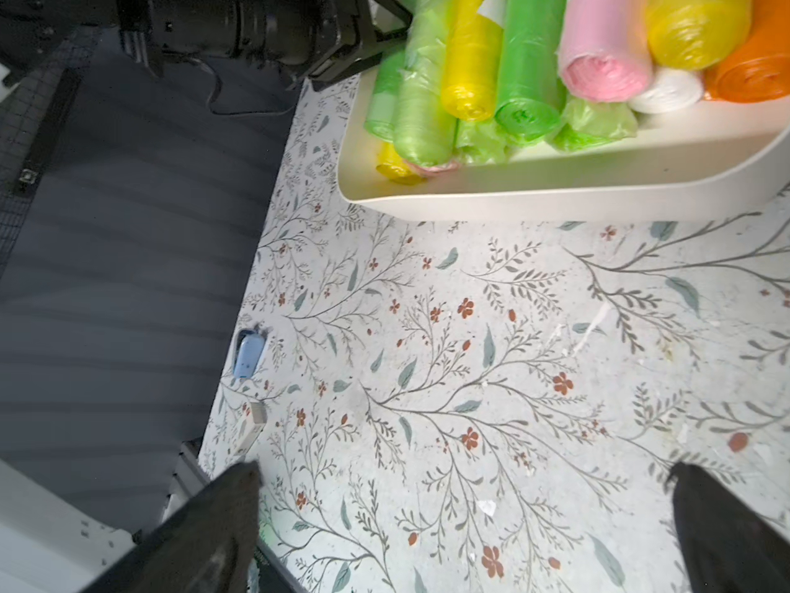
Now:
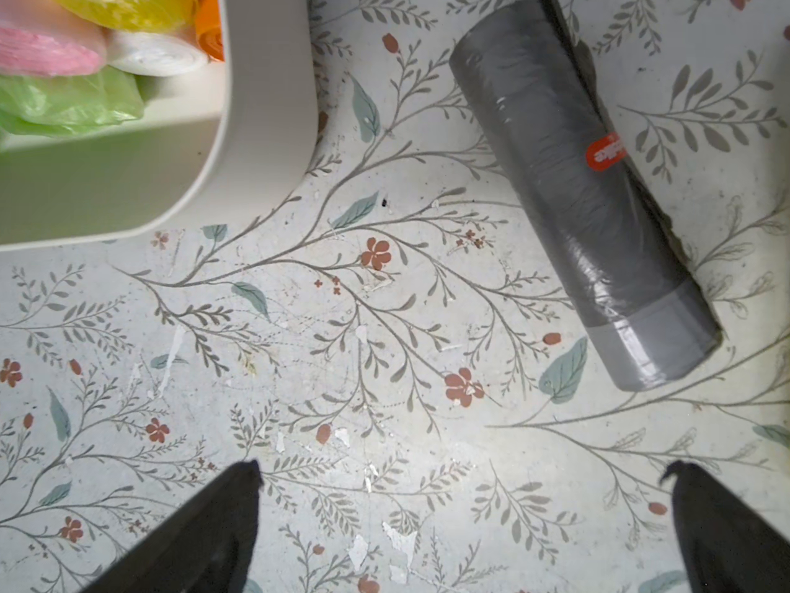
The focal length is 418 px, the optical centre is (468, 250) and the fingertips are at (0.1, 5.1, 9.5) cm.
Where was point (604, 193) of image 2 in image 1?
out of view
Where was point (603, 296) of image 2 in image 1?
out of view
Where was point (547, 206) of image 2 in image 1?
out of view
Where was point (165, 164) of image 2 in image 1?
[634, 175]
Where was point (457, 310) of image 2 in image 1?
out of view
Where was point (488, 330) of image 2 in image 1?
out of view
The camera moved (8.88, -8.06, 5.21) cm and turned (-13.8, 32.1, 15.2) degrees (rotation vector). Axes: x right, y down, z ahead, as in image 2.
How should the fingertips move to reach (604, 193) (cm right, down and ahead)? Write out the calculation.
Match in image 1: out of view, so can't triangulate
Estimated depth ~ 15.7 cm
Right of the camera = (x - centre x) * depth / focal length = (604 - 468) * 15.7 / 418 = 5.1 cm
Down from the camera = (y - centre y) * depth / focal length = (193 - 250) * 15.7 / 418 = -2.1 cm
From the fingertips = (right, down, depth) - fingertips = (5.1, -2.1, 15.7) - (0.1, 5.1, 9.5) = (5.0, -7.2, 6.2) cm
Between the fingers? no
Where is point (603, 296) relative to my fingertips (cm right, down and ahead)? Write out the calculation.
Match in image 1: out of view, so can't triangulate
Estimated depth ~ 16.1 cm
Right of the camera = (x - centre x) * depth / focal length = (603 - 468) * 16.1 / 418 = 5.2 cm
Down from the camera = (y - centre y) * depth / focal length = (296 - 250) * 16.1 / 418 = 1.8 cm
From the fingertips = (right, down, depth) - fingertips = (5.2, 1.8, 16.1) - (0.1, 5.1, 9.5) = (5.1, -3.3, 6.6) cm
Between the fingers? no
